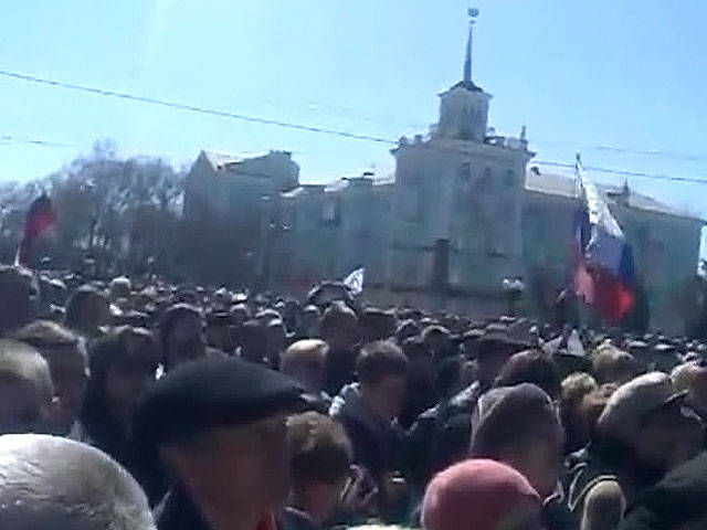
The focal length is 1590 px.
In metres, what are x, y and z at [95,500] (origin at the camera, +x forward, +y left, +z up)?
(2.06, 0.33, -0.31)

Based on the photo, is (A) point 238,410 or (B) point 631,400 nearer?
(A) point 238,410

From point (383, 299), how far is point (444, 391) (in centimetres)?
3724

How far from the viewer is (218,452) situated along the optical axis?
3.38 m

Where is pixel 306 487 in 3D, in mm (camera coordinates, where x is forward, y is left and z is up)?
(4453, 132, -625)

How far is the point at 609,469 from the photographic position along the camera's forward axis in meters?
5.41

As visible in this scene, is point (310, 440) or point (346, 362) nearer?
point (310, 440)

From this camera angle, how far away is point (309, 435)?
14.7ft

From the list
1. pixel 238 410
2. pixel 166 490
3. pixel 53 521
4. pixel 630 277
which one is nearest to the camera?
pixel 53 521

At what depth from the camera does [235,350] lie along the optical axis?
35.1 feet

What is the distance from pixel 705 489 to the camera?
10.8 ft

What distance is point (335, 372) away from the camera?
963cm

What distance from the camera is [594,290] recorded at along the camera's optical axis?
49.0 ft

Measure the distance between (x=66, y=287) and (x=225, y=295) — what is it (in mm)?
3206

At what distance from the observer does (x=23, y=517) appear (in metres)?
1.98

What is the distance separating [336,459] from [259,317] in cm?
722

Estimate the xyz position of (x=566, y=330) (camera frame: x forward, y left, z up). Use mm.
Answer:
(15945, -2138, -661)

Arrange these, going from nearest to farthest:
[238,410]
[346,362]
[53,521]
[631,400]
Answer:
1. [53,521]
2. [238,410]
3. [631,400]
4. [346,362]

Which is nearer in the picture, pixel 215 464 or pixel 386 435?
pixel 215 464

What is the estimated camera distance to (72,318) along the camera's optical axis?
8742 mm

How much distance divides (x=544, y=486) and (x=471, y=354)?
244 inches

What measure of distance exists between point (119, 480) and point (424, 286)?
54470 millimetres

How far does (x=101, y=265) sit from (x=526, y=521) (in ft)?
185
